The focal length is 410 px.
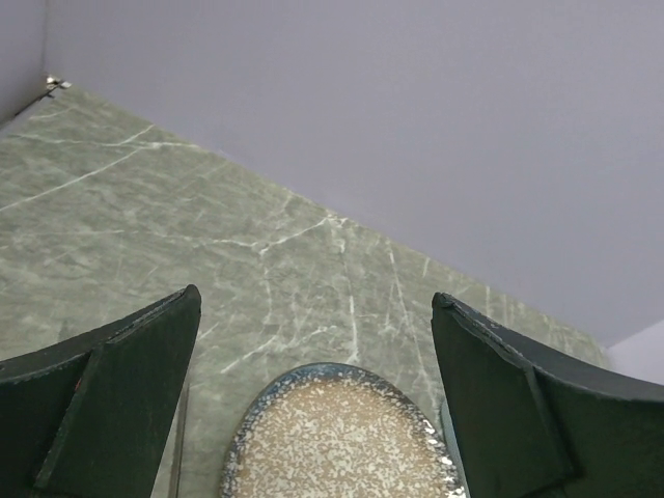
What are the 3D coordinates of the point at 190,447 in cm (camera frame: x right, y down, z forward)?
(-12.4, 17.4, 35.7)

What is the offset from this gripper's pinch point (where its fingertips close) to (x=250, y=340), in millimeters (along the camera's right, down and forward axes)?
(-84, 82, 305)

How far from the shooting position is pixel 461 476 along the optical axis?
0.467 metres

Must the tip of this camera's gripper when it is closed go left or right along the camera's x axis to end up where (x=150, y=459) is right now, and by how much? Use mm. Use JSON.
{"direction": "left", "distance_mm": 44}

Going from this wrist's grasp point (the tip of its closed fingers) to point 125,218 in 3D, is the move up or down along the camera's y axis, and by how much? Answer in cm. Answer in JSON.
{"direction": "up", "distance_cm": 5.6}

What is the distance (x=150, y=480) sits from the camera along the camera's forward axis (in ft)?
0.369

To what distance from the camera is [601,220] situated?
2.238ft

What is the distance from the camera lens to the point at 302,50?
0.525 metres

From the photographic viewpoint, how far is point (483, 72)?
0.530 m

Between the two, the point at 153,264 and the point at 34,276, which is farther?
the point at 153,264

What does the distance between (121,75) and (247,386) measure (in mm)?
455

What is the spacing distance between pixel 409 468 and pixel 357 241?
345 mm

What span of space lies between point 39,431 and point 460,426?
3.95 inches

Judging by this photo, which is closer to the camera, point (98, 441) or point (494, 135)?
point (98, 441)

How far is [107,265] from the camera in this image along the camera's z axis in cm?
42.3

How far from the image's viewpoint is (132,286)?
42.2 cm

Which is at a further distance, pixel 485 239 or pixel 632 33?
pixel 485 239

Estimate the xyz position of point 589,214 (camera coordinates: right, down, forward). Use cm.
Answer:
(43.5, -6.3, 67.5)

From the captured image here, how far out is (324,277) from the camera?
57.8cm

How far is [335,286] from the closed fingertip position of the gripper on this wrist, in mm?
431

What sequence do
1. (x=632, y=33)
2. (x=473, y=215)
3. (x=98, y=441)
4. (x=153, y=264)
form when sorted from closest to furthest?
(x=98, y=441), (x=153, y=264), (x=632, y=33), (x=473, y=215)

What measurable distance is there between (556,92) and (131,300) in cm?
58.7

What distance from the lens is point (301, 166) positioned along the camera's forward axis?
643 mm

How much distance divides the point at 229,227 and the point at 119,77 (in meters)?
0.263

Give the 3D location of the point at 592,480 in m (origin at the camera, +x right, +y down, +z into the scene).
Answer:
(0.040, 0.035, 0.062)

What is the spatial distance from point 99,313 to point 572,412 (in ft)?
1.372

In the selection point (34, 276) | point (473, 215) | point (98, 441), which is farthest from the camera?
point (473, 215)
